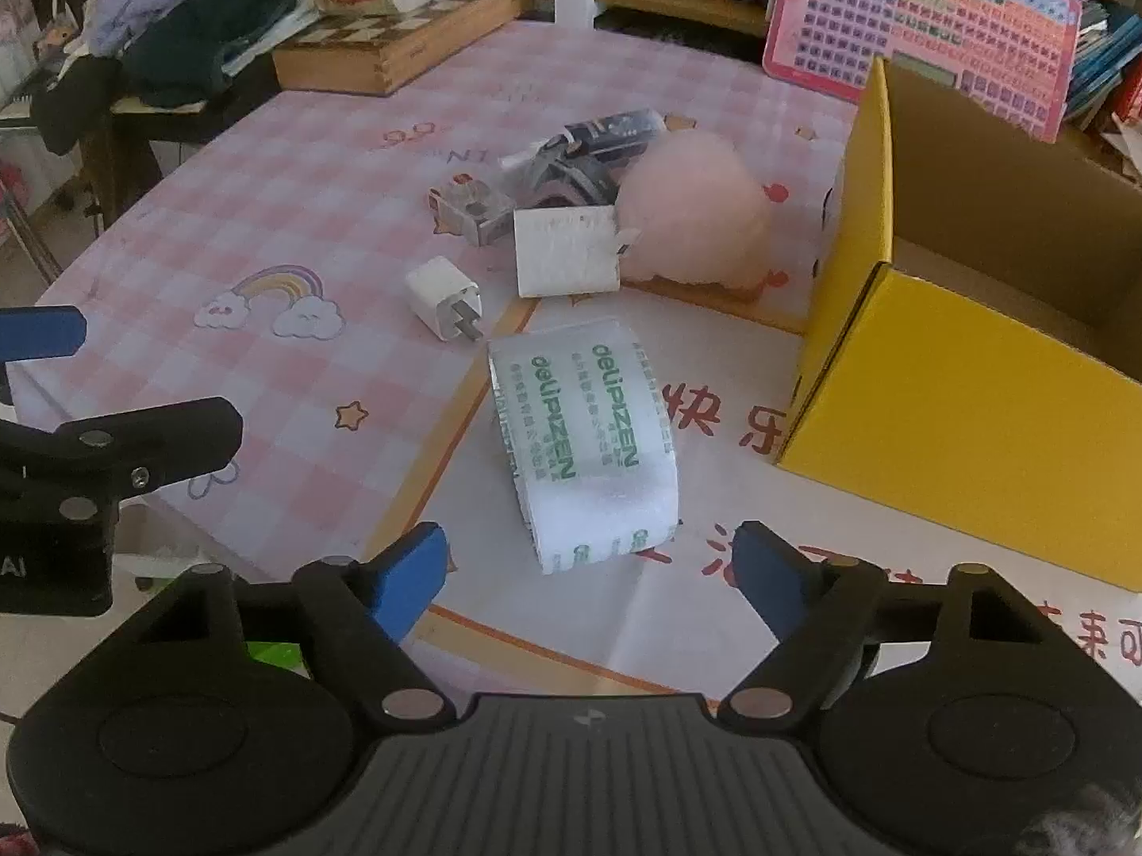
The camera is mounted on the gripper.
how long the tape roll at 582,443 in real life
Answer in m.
0.073 m
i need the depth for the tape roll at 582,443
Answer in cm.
16.4 cm
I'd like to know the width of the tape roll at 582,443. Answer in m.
0.047 m
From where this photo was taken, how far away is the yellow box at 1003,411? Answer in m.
0.167 m
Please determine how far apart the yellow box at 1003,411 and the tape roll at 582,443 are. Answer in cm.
14.4 cm
